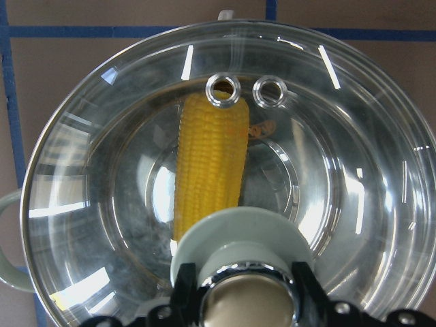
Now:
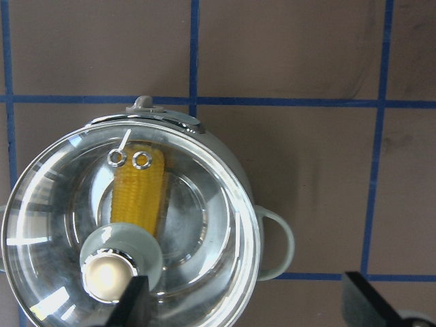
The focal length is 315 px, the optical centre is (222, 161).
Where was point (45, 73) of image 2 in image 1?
out of view
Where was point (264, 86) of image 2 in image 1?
[369, 11]
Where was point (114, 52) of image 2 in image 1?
out of view
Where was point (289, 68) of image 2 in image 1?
out of view
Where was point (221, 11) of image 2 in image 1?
out of view
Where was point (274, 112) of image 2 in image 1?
[380, 50]
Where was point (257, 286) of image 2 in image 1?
hidden
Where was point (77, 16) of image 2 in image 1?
out of view
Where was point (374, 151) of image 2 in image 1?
out of view
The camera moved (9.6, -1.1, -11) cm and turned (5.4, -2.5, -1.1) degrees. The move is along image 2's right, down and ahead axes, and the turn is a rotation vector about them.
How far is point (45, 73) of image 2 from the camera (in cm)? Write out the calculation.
Match in image 1: out of view, so can't triangulate
Depth ≈ 40.3 cm
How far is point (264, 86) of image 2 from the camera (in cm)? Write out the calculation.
Match in image 1: (369, 11)
Lens distortion: small
Without the rotation = (369, 11) rotated by (-5.4, 2.5, 1.1) degrees = (382, 46)
Parallax in x = 382 - 264 = 118 px
Pixels from centre = 382 - 222 = 160 px
Depth = (focal length · move right - pixels from centre · move ahead) / parallax = (315 · 9.6 - 160 · (-11)) / 118 = (3024 - (-1760)) / 118 = 4784 / 118 = 40.5 cm
